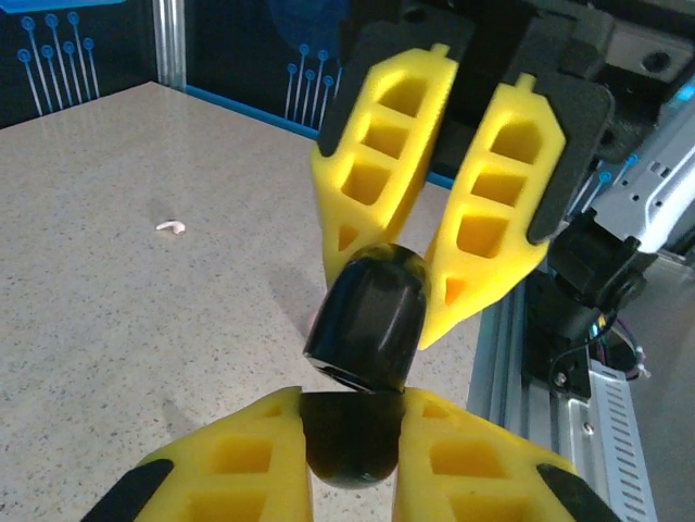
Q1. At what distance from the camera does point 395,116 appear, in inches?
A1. It's about 4.0 in away.

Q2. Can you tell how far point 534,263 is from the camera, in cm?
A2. It's about 9.8 cm away.

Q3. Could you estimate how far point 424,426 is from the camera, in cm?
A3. Roughly 7.2 cm from the viewpoint.

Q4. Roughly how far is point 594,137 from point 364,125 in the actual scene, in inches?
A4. Roughly 2.1 in.

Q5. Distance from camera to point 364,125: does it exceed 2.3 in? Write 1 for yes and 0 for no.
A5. 1

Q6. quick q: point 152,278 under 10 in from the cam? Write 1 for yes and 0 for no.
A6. 0

